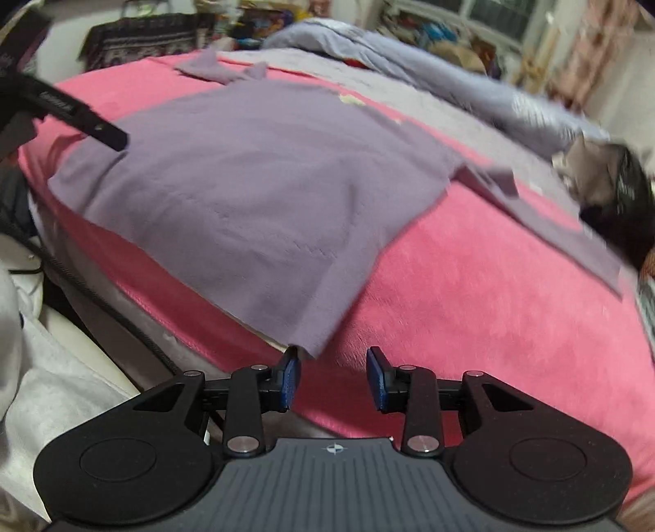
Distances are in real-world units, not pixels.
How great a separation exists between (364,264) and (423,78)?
1.11m

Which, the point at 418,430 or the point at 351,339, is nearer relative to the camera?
the point at 418,430

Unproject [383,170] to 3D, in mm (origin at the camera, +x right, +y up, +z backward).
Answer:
(50, 115, -299)

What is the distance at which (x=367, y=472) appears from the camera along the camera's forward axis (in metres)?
0.05

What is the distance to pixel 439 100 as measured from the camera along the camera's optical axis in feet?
3.07

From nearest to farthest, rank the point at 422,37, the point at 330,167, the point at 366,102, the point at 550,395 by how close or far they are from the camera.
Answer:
the point at 550,395 → the point at 330,167 → the point at 366,102 → the point at 422,37

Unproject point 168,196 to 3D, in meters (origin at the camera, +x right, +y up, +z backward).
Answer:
(-0.130, 0.067, -0.207)

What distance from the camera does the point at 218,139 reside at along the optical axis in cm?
26.7

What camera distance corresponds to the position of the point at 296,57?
0.86 metres

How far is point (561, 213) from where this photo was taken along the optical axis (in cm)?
51.8

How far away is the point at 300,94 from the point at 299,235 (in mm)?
380

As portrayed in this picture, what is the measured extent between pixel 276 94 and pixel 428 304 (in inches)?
16.37

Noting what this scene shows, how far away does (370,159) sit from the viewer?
31.1 centimetres

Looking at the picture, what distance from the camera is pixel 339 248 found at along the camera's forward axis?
0.20 metres

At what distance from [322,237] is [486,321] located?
0.13 m

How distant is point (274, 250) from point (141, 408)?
0.14 metres

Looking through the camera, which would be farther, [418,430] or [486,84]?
[486,84]

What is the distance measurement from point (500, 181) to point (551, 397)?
0.35 m

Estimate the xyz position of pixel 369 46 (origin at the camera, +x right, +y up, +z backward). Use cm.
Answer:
(13.5, 93.3, -94.4)

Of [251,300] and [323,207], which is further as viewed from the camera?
[323,207]

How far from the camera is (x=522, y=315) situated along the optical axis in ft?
0.70

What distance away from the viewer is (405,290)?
0.665 feet

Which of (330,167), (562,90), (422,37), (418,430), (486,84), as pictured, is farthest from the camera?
(422,37)
